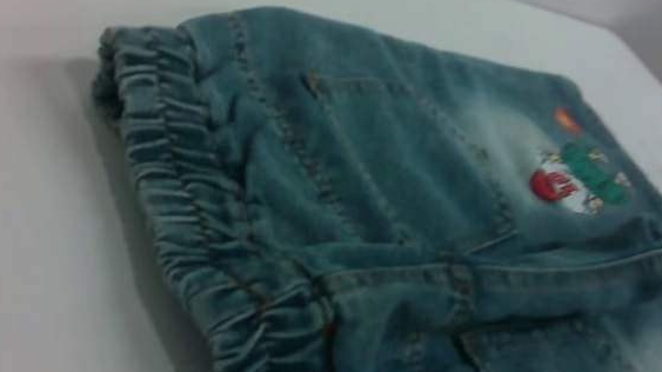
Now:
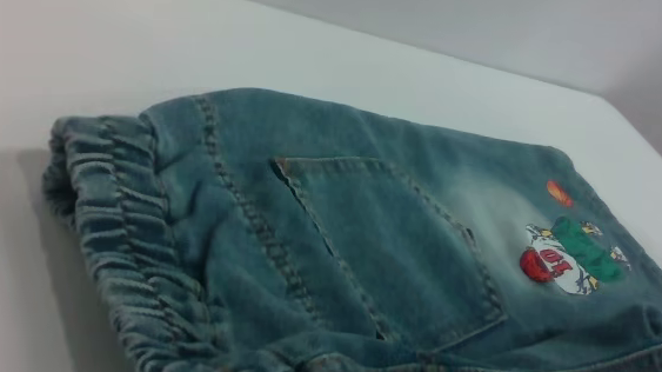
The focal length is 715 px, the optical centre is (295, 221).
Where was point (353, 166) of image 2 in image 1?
[374, 86]
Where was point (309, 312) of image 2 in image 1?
[340, 216]
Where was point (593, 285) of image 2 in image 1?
[598, 206]
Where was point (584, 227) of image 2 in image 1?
[591, 153]
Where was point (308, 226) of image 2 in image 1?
[335, 139]
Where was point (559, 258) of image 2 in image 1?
[566, 180]
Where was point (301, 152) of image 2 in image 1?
[326, 71]
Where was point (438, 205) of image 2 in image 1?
[453, 127]
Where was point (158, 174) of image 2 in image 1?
[198, 84]
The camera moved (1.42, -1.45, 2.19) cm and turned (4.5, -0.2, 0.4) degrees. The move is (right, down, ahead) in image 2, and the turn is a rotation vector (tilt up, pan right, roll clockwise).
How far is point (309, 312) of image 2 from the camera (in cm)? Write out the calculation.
Same point in image 1: (340, 216)
Lens distortion: small
With the camera's turn undone = (340, 216) rotated by (-4.5, 0.2, -0.4) degrees = (343, 272)
Disparity in y = 272 - 312 = -40 px
Pixels from centre = 272 - 221 = 51 px
Depth = (focal length * move down - pixels from centre * move ahead) / disparity = (715 * (-1.45) - 51 * 2.19) / (-40) = (-1036.75 - 111.69) / (-40) = -1148.44 / (-40) = 28.7 cm
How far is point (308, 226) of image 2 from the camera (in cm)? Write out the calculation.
Same point in image 1: (335, 139)
Lens distortion: small
With the camera's turn undone = (335, 139) rotated by (-4.5, 0.2, -0.4) degrees = (337, 195)
Disparity in y = 195 - 226 = -31 px
Pixels from centre = 195 - 221 = -26 px
Depth = (focal length * move down - pixels from centre * move ahead) / disparity = (715 * (-1.45) - (-26) * 2.19) / (-31) = (-1036.75 - (-56.94)) / (-31) = -979.81 / (-31) = 31.6 cm
